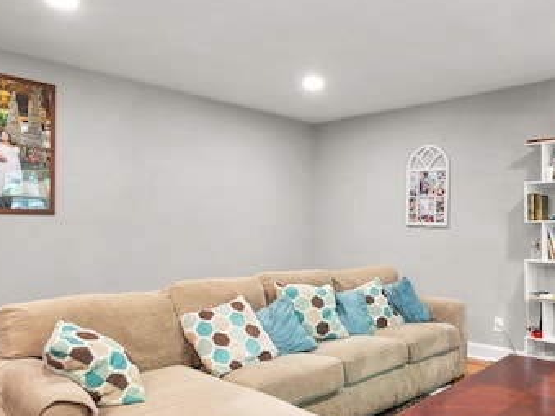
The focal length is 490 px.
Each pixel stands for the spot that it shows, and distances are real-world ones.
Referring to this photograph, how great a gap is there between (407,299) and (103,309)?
7.26ft

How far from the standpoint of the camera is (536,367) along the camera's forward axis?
2.50 meters

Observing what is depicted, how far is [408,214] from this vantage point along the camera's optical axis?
504 centimetres

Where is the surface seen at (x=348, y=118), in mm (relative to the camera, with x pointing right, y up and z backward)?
(850, 1036, -5690)

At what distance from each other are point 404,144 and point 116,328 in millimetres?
3638

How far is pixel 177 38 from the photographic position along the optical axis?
139 inches

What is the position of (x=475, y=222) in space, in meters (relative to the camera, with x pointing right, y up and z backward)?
(1.90, -0.14, -4.47)

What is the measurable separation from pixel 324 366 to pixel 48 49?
9.88ft

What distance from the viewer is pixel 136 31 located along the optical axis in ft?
11.4

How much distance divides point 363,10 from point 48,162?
2.63 metres

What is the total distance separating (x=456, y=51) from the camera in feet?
11.5

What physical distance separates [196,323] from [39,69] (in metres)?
2.55

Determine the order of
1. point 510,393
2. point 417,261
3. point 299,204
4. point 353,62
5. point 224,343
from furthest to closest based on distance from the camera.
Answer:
1. point 299,204
2. point 417,261
3. point 353,62
4. point 224,343
5. point 510,393

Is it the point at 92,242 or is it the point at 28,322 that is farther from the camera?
the point at 92,242

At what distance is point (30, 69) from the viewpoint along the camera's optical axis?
158 inches

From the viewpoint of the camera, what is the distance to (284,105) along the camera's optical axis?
205 inches

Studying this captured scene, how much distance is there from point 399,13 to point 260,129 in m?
2.69

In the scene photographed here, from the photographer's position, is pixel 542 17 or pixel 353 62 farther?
pixel 353 62

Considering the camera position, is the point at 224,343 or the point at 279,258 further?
the point at 279,258

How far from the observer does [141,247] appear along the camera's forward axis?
450 cm

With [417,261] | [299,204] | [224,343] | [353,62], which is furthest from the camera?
[299,204]

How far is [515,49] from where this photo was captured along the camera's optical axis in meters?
3.40

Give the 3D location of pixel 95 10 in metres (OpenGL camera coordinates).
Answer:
(-1.06, 1.17, -3.16)
